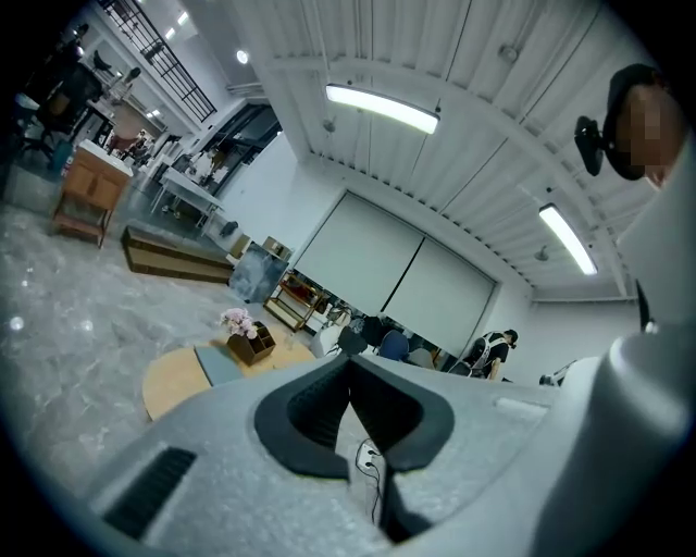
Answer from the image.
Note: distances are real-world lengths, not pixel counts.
Input: Determine the distance from the spot at pixel column 293, row 351 to the spot at pixel column 347, row 322.
Output: 1.67 meters
Input: What's the camera depth reading for the spot at pixel column 293, row 351?
Output: 0.98 meters
Input: How far off is the spot at pixel column 340, row 308 from whoever took this picture?
Output: 2.73 meters
Input: Please tell me the depth of the spot at pixel column 423, row 201 as seen from the camera.
Output: 2.64 meters
Input: Of the spot at pixel column 434, row 307 and the spot at pixel column 427, row 176, which is a longer way from the camera?
Output: the spot at pixel column 434, row 307
Input: The spot at pixel column 423, row 201 to the spot at pixel column 214, row 251, how far?
Output: 3.79 meters
Input: Depth reading at the spot at pixel column 347, row 322?
Output: 2.59 meters
